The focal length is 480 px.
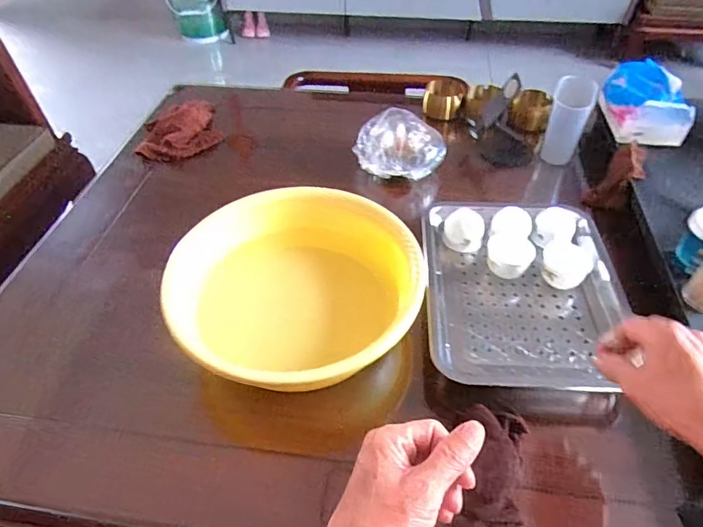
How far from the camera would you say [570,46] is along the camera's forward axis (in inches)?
89.74

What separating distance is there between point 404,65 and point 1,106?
202.7 cm

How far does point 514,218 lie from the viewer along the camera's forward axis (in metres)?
0.656

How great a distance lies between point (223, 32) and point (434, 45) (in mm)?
1118

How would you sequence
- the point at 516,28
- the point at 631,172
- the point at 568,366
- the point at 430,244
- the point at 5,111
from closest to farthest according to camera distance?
the point at 568,366 → the point at 430,244 → the point at 631,172 → the point at 5,111 → the point at 516,28

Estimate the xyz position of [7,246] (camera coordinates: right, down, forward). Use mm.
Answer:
(-784, -39, 1087)

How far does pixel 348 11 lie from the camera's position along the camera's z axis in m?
2.283

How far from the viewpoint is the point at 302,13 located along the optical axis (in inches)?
94.07

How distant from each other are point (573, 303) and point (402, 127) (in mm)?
398

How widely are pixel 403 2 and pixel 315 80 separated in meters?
1.174

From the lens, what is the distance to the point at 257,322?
57.8 cm

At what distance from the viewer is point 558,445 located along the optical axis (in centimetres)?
62.5

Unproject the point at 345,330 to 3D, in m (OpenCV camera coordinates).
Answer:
(-0.008, 0.085, 0.603)

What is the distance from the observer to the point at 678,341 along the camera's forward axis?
1.208 ft

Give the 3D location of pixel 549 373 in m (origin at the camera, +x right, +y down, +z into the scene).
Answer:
(0.221, 0.122, 0.532)

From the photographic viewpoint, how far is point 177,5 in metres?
2.360

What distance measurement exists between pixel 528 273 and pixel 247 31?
2.383 m

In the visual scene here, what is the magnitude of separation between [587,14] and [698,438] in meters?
2.356

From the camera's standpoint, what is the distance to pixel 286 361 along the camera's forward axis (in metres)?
0.570

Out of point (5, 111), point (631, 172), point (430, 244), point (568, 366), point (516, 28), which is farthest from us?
point (516, 28)

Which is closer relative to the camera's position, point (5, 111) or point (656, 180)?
point (656, 180)

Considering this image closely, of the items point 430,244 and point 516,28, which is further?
point 516,28

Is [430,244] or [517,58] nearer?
[430,244]
